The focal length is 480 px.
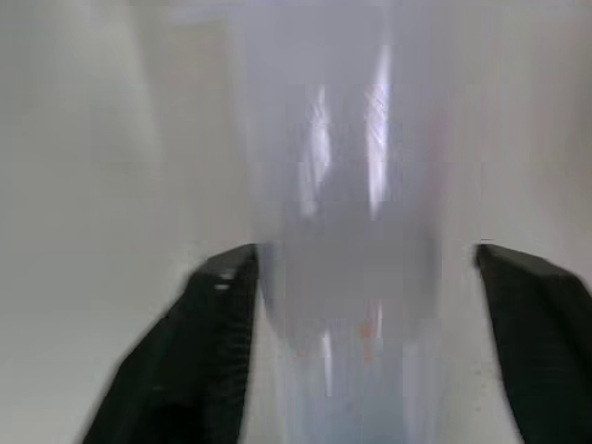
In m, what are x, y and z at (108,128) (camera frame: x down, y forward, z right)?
(-0.022, 0.115, -0.044)

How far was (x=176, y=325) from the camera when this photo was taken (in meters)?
0.072

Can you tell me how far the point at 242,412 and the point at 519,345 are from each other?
0.047 m

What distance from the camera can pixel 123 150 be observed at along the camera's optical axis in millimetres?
116

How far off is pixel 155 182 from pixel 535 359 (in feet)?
0.289

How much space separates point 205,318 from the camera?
7.2cm

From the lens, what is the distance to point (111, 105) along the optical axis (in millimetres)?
114

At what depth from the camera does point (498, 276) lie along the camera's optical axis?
87mm

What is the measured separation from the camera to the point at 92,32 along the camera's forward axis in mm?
111

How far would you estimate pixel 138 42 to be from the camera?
0.366ft

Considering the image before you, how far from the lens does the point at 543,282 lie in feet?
0.246

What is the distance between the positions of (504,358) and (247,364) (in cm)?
4.6

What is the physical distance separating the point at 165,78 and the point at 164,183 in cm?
2.4

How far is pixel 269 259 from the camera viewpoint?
4.23 inches

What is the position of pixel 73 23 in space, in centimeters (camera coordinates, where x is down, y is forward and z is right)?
(-4.5, 11.1, -5.0)

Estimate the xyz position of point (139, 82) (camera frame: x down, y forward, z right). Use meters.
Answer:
(-0.032, 0.113, -0.036)
